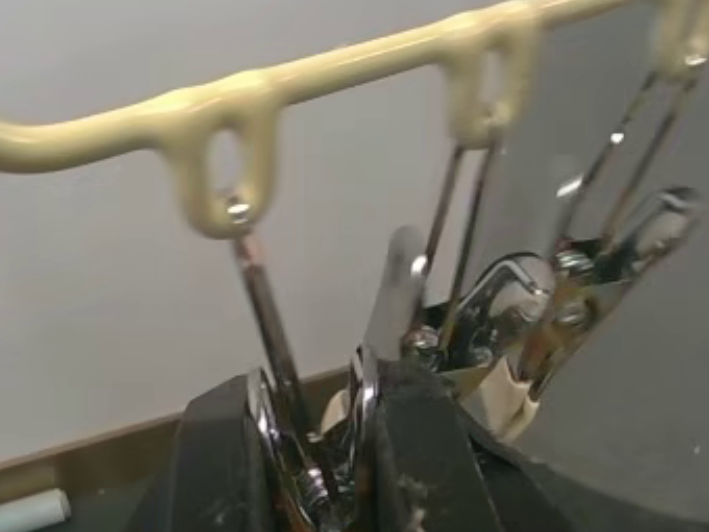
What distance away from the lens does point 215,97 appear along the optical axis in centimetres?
9.0

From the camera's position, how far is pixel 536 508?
2.88 inches

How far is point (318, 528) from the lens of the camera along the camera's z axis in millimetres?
90

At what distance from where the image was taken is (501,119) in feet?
0.382

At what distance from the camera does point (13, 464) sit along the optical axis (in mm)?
904

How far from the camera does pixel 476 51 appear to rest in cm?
11.0

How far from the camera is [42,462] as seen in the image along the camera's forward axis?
0.931 m

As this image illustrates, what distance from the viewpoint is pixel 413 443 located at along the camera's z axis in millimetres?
78

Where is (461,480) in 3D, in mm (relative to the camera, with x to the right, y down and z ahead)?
(10, 19, 73)

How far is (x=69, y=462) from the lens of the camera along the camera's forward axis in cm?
95.5

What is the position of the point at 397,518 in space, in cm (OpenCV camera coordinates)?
(0.4, 2.2, 7.0)
